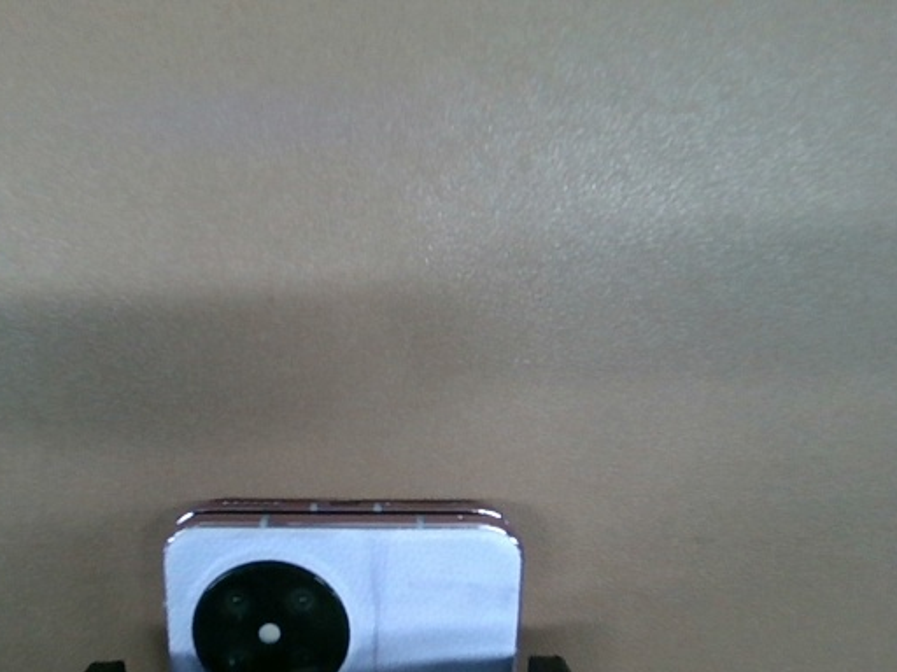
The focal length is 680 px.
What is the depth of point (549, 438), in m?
0.148
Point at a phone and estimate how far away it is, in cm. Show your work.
Pixel: (344, 630)
Edge pixels: (172, 670), (512, 670)
Size in the image = 512 - 172 = 340 px
Physical size ≈ 7.1 cm
Depth = focal length * physical size / size in the image = 680 * 7.1 / 340 = 14.2 cm
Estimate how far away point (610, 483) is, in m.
0.150
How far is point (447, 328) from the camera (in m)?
0.143
